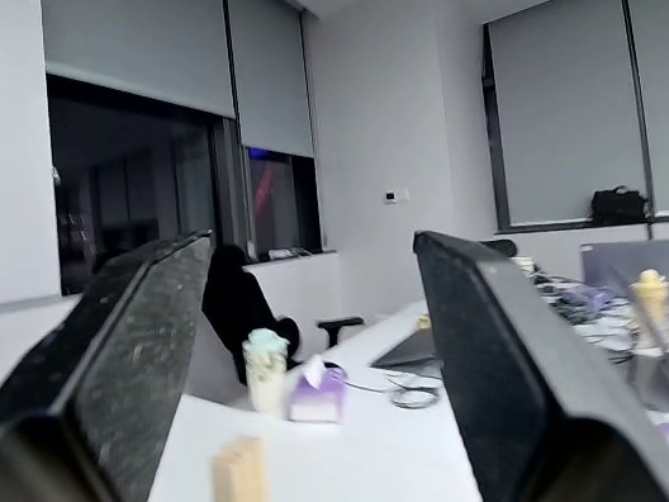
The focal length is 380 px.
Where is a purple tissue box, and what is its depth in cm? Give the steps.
Position in the image: (318, 406)
Edges: (291, 393), (343, 396)
Span in the image = sqrt((343 - 291)^2 + (396 - 393)^2) = 52 px
Real span ≈ 9.7 cm
Depth = focal length * real span / span in the image = 380 * 9.7 / 52 = 70.9 cm
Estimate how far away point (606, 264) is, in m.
1.295
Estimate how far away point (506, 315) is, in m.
0.061
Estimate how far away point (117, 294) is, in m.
0.066
